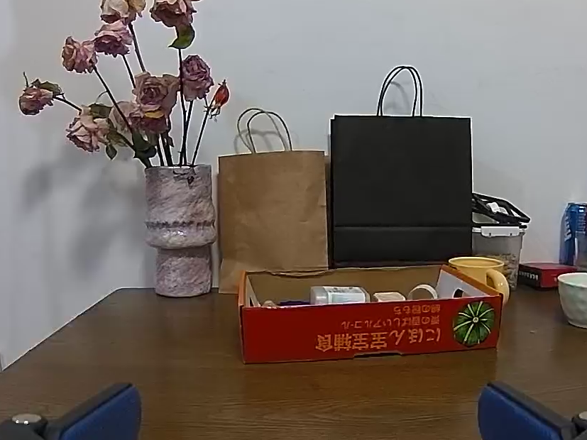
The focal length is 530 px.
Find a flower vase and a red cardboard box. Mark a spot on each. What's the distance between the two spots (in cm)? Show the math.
Flower vase: at (177, 194), depth ≈ 91.8 cm
Red cardboard box: at (461, 319), depth ≈ 64.0 cm
Difference in the image plane ≈ 46.4 cm
Depth difference = 91.8 - 64.0 = 27.8 cm
Distance = √(difference in the image plane² + depth difference²) = √(46.4² + 27.8²) = 54.1 cm
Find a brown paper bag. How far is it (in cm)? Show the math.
Position in the image: (272, 194)
Opposite edges: (218, 201), (326, 199)
Size in pixels = √((326 - 218)² + (201 - 199)²) = 108 px
Physical size ≈ 21.0 cm
Distance = focal length × physical size / size in pixels = 530 × 21.0 / 108 = 103.1 cm
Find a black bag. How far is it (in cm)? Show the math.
Position in the image: (398, 174)
Opposite edges: (330, 166), (471, 166)
Size in pixels = 471 - 330 = 141 px
Physical size ≈ 25.7 cm
Distance = focal length × physical size / size in pixels = 530 × 25.7 / 141 = 96.6 cm
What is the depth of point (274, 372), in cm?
59.7
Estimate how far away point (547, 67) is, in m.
1.000
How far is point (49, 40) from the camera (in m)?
0.987
